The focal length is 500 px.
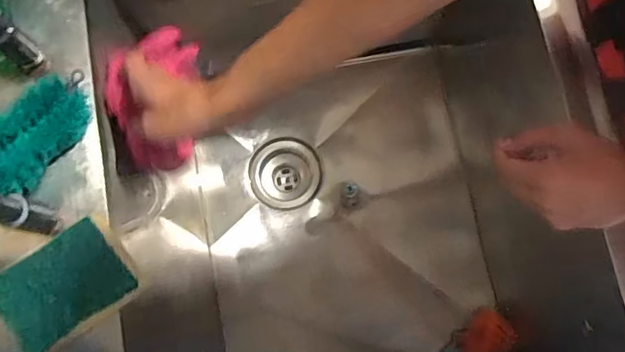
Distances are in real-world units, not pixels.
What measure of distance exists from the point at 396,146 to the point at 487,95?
169mm

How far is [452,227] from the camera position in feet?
2.935

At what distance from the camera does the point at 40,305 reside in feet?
1.311

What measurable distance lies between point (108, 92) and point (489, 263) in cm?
67.3

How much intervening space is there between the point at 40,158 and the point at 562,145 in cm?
43.7

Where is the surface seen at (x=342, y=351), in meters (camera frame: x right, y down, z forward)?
(0.052, 0.294, 0.833)

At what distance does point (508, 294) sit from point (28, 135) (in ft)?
2.297

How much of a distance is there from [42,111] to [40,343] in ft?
0.611

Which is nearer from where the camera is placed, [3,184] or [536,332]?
[3,184]

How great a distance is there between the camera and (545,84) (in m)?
0.722

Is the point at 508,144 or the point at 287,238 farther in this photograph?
the point at 287,238

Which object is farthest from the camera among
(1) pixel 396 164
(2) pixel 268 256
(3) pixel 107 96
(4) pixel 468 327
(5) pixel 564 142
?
(1) pixel 396 164

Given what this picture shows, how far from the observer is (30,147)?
0.428m

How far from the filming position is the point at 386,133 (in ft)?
2.755

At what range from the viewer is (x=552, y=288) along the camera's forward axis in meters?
0.789

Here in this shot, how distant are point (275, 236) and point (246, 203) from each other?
0.076 m

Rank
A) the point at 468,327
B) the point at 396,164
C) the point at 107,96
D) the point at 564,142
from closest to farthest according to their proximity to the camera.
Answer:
1. the point at 564,142
2. the point at 107,96
3. the point at 468,327
4. the point at 396,164

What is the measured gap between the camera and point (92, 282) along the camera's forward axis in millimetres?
409

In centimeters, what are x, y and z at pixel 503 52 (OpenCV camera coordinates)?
(28.7, -18.4, 73.5)

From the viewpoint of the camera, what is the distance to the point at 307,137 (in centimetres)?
82.5

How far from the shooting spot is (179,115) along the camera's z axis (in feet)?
1.380

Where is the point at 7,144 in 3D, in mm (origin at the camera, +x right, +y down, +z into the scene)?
(-249, -26, 429)
